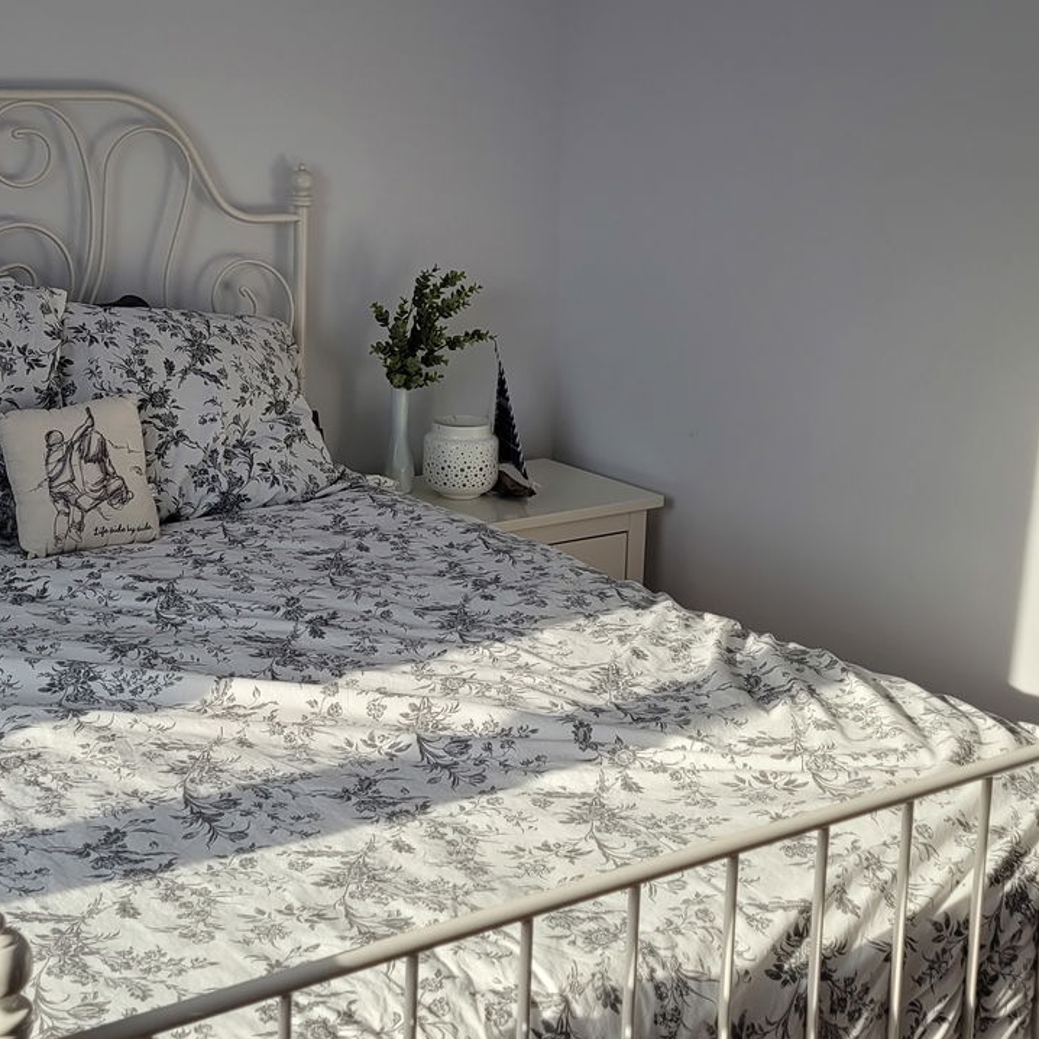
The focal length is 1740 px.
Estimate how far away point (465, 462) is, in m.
3.416
